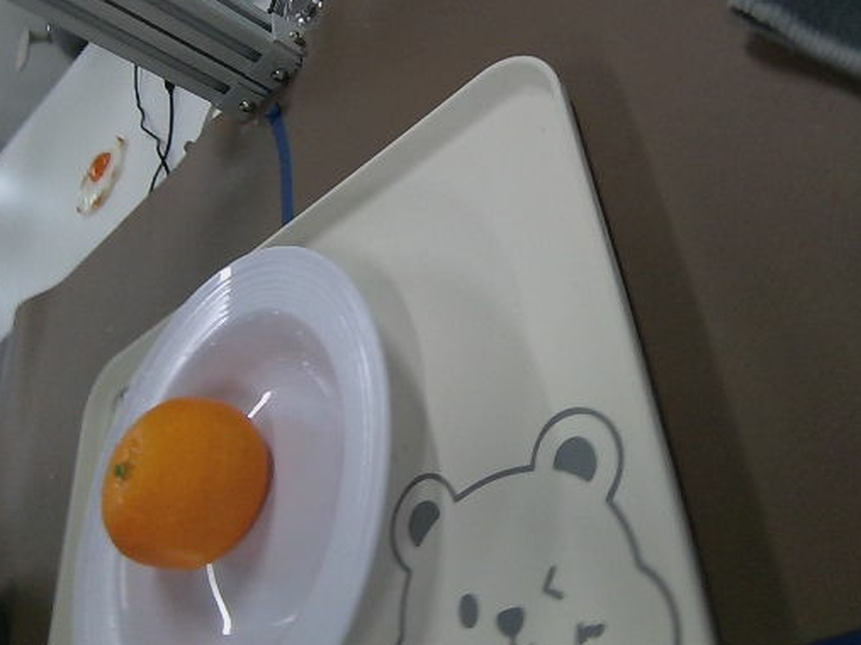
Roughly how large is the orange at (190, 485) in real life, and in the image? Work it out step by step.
Actual size ≈ 6.9 cm
Opposite edges: (111, 459), (261, 509)
Size in the image = √((261 - 111)² + (509 - 459)²) = 158 px
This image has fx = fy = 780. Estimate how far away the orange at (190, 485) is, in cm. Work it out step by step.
Depth = focal length × actual size / size in the image = 780 × 6.9 / 158 = 34.1 cm
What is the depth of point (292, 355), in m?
0.385
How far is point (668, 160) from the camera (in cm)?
27.3
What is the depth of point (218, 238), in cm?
51.8
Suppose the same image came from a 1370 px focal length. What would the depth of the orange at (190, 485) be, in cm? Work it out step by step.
Depth = focal length × actual size / size in the image = 1370 × 6.9 / 158 = 59.8 cm
